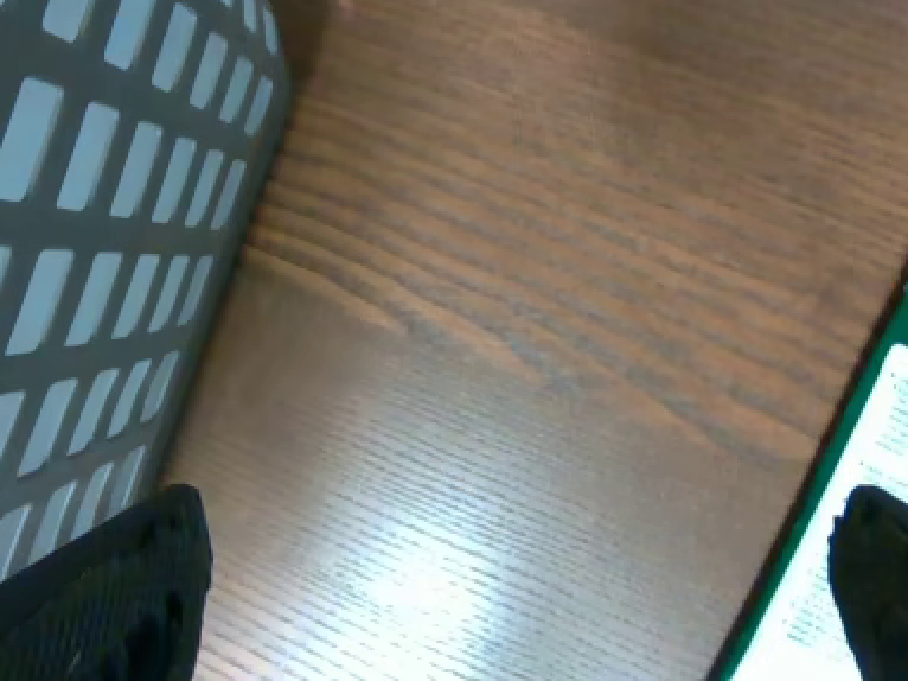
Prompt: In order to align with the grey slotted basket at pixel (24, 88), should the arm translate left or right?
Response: Left.

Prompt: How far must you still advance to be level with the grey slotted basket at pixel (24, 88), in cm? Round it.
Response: 8 cm.

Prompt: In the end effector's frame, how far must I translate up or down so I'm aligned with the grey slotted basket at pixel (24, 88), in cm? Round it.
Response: 3 cm up.

